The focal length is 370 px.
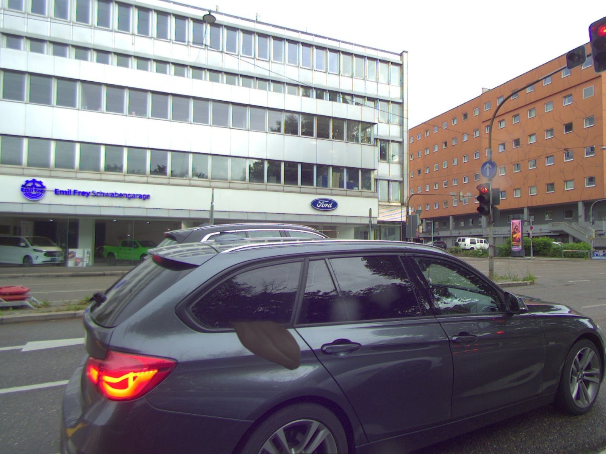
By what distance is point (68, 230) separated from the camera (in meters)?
34.6

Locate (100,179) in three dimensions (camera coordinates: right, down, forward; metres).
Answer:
(-11.86, -2.66, 22.34)

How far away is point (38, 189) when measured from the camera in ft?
69.7

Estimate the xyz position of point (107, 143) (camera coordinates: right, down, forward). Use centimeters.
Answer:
(-1277, -523, 2488)

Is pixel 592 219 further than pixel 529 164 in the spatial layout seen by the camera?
No

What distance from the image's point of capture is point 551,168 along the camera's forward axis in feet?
178

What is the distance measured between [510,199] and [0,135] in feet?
212

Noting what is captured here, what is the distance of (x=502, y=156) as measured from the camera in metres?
62.2

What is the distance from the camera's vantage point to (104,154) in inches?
993

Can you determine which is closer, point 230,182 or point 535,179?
point 230,182

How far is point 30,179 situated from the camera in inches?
833

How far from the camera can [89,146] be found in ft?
78.2

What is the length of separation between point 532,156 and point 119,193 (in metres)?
58.8

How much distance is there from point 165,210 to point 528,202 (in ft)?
183

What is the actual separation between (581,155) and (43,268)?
61.0m

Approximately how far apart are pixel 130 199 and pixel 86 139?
412 cm

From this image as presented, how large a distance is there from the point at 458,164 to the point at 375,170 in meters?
45.9

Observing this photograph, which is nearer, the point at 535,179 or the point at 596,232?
the point at 596,232

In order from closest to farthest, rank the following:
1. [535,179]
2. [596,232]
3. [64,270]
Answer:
1. [64,270]
2. [596,232]
3. [535,179]

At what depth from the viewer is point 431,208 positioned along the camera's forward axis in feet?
259

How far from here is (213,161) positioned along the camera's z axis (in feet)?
88.0

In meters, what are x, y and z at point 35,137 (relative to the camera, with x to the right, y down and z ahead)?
(-16.42, -5.30, 23.51)

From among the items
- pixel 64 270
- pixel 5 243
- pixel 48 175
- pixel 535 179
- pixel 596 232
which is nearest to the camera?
pixel 64 270
